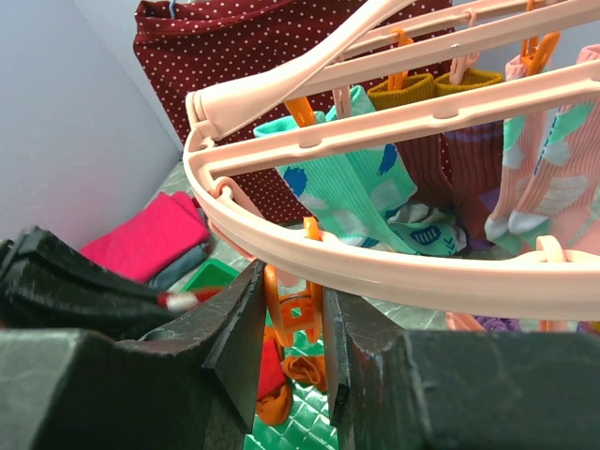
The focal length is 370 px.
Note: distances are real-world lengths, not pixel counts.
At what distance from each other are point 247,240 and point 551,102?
14.0 cm

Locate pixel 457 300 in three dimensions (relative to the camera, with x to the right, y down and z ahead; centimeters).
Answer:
(3.8, 1.9, 9.2)

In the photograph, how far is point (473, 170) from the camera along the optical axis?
449 mm

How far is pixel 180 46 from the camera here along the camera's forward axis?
45.7 cm

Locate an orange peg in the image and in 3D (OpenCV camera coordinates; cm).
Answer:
[291, 320], at (-0.6, 3.7, 14.2)

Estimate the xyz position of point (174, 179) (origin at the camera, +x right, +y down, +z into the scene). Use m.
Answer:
(-0.346, -0.114, 0.957)

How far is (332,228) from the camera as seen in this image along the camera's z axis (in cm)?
48.5

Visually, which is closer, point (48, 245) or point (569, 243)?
point (48, 245)

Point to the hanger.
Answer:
[393,271]

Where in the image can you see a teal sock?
(351,187)

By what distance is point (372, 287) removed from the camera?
10.3 centimetres

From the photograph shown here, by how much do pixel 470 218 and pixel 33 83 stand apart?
0.841m

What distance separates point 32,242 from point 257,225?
7.12 inches

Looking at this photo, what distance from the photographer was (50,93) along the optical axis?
74.7cm

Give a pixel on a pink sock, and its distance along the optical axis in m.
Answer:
(548, 159), 0.366 m

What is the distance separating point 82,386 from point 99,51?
100.2cm

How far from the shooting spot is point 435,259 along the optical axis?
94mm

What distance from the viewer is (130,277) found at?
2.278ft

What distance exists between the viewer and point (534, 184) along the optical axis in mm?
393

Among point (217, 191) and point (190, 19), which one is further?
point (190, 19)

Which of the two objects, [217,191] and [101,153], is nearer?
[217,191]
